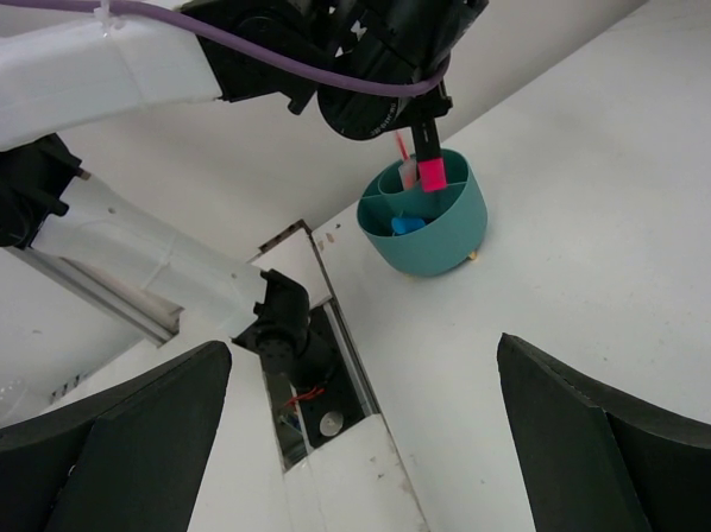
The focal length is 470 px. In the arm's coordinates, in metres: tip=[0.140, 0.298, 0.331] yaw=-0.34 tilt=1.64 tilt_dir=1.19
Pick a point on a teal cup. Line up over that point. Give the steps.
Teal cup: pixel (454, 214)
Spot straight below the gripper: below the picture
Error right in the picture ≈ -0.007 m
Error up in the picture ≈ 0.322 m
Picture right, in the arm's axes = (cos(yaw), sin(yaw)) = (cos(-0.34), sin(-0.34)) = (0.943, -0.333)
Picture up, in the arm's axes = (-sin(yaw), cos(yaw)) = (0.333, 0.943)
Move = error right × picture right + error up × picture up = -0.007 × (0.943, -0.333) + 0.322 × (0.333, 0.943) = (0.101, 0.306) m
New position = tip + move = (0.140, 0.298) + (0.101, 0.306) = (0.241, 0.604) m
Length of the move = √(0.101² + 0.306²) = 0.322 m
Lined up to begin with (within 0.02 m)? 0.322 ≥ 0.02, so no
